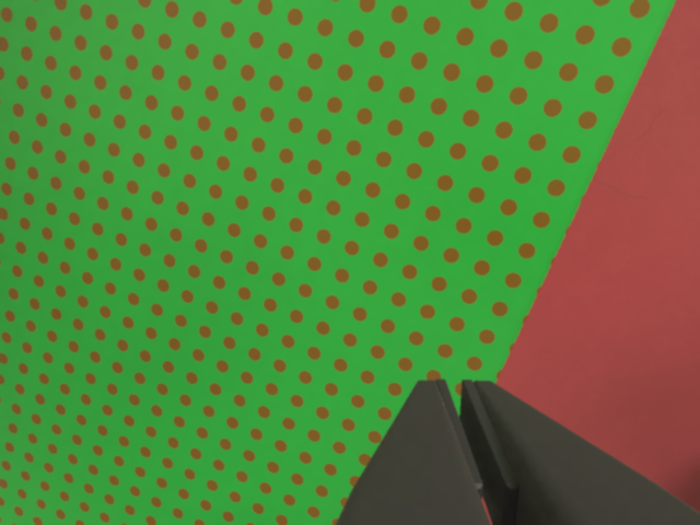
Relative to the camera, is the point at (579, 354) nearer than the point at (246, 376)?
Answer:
yes
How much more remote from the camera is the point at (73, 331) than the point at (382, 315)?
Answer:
Approximately 3.0 centimeters.
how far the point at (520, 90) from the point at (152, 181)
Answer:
The distance is about 10.9 centimeters.
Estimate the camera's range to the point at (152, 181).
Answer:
17.4 centimeters.
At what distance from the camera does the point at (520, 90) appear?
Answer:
Depth: 14.2 centimeters.
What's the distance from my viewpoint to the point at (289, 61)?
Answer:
That's 15.5 centimeters.
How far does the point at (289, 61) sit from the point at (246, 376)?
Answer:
Straight line: 9.6 centimeters.
